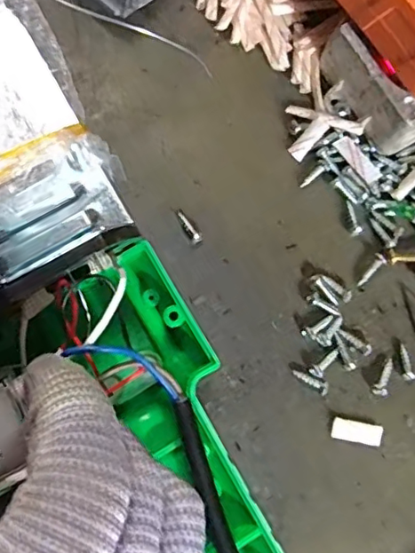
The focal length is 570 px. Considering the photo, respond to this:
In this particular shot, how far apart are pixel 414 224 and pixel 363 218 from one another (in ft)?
0.064

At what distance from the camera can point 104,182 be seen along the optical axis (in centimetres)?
19.5

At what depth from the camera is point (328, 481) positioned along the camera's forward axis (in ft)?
0.732

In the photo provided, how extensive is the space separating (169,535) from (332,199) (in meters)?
0.142

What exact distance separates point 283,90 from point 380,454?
14.9 centimetres

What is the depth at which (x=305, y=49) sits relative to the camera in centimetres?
23.7

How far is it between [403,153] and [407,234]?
0.112 feet

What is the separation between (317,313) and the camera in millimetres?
229

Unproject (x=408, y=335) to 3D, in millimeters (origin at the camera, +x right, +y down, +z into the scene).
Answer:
(78, 21, 233)

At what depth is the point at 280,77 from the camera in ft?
0.784

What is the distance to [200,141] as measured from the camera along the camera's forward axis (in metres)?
0.233

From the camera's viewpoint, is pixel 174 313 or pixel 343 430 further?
pixel 343 430

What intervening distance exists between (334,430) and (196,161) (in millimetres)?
117

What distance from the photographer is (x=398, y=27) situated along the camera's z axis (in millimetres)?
187

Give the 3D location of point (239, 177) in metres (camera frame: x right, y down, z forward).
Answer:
(0.013, -0.042, 0.234)

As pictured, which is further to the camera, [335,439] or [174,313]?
[335,439]

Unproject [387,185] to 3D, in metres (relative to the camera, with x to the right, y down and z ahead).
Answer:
(0.073, -0.039, 0.234)

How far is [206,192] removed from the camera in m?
0.231

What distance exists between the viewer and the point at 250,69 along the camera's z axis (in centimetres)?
24.0

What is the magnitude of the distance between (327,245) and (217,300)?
0.167 ft
